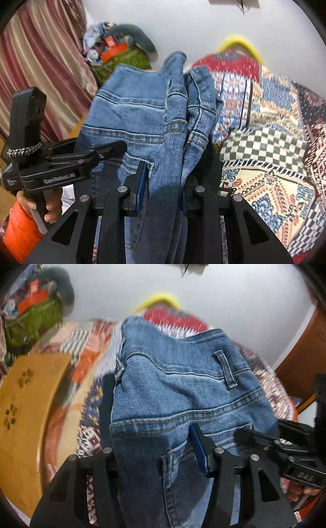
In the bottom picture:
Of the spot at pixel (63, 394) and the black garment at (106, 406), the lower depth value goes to the black garment at (106, 406).
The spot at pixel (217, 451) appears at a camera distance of 7 cm.
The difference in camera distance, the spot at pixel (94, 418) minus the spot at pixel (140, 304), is -67 cm.
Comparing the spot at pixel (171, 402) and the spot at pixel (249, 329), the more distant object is the spot at pixel (249, 329).
